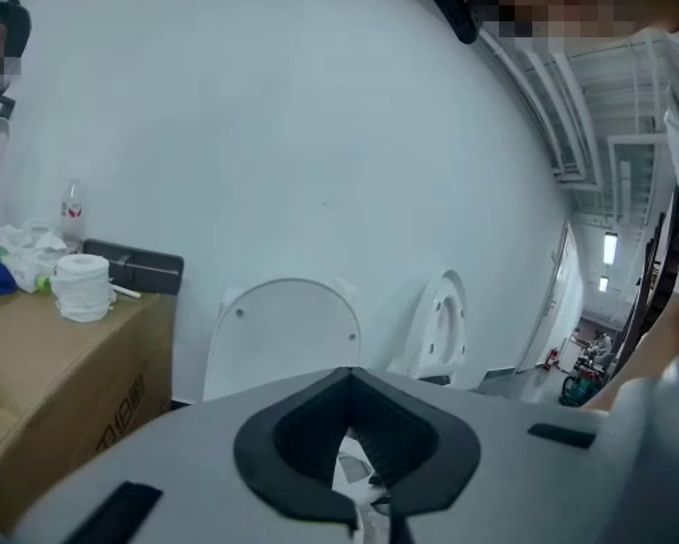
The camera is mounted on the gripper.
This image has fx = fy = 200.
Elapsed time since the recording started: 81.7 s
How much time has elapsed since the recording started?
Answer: 81.7 s
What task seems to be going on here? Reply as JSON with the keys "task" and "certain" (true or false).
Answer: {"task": "handling or cleaning a toilet", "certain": false}
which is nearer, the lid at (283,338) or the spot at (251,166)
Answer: The lid at (283,338), by the look of it.
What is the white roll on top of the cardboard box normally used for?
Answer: Wiping or cleaning
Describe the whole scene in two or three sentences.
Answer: A wide-angle camera looks past a grey device with a black, pointed-arch-shaped part towards a pale wall, with raised white toilet seats or lids in front of it. On the left, a cardboard box holds a white roll, crumpled tissues and a clear bottle. On the right, a long space with exposed ceiling pipes and bright lights stretches into the background.
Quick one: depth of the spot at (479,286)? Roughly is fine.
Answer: Its depth is about 112 cm.
